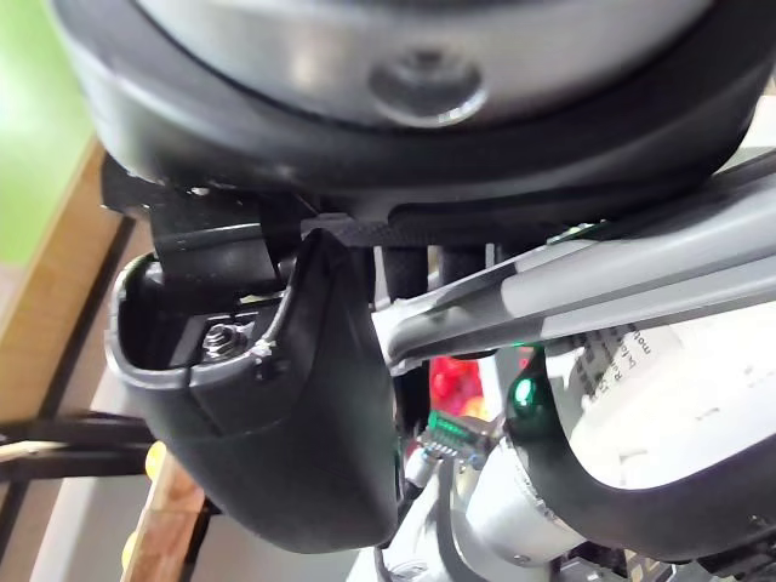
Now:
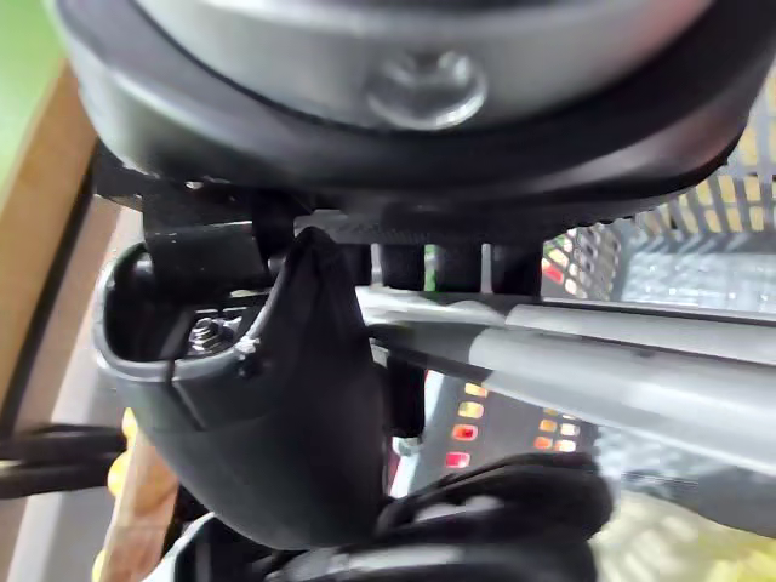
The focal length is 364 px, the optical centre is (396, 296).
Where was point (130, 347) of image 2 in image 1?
on the gripper
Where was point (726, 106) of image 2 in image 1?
on the gripper
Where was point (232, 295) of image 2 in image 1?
moved
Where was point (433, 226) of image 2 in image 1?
on the gripper
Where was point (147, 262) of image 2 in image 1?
on the gripper
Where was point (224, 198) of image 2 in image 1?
on the gripper
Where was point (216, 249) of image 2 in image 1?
on the gripper
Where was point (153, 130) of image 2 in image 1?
on the gripper
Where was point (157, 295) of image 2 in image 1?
on the gripper
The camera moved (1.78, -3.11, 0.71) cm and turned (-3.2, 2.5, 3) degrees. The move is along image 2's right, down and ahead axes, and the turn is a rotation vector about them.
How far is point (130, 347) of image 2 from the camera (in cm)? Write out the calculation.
Match in image 1: it moves with the camera, so can't triangulate
Depth by eye ≈ 5.6 cm
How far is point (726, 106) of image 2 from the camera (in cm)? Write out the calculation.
Match in image 1: it moves with the camera, so can't triangulate
Depth by eye ≈ 4.7 cm
